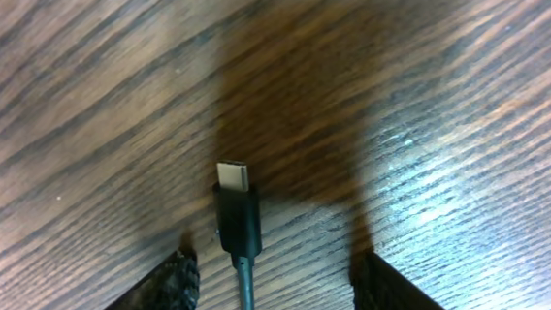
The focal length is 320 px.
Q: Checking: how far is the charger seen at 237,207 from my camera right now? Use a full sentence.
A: Looking through the camera, the charger seen at 237,207 is about 86 mm away.
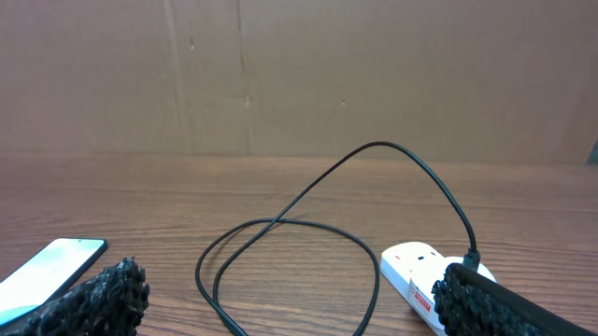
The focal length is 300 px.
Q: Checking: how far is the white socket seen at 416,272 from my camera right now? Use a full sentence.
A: Looking through the camera, the white socket seen at 416,272 is about 300 mm away.
